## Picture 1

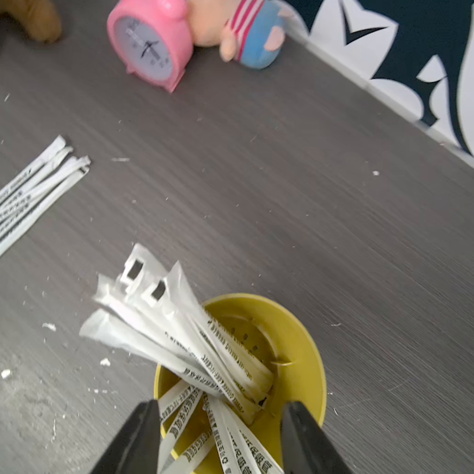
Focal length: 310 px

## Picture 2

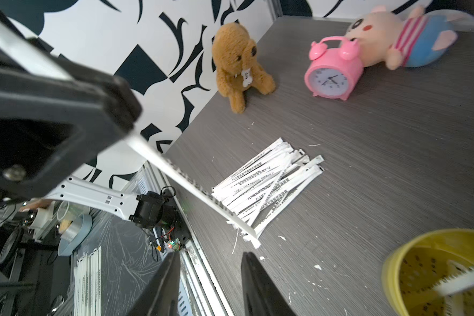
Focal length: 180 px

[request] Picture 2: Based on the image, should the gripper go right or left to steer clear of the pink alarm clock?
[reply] left
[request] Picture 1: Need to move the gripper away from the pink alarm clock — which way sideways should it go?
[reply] right
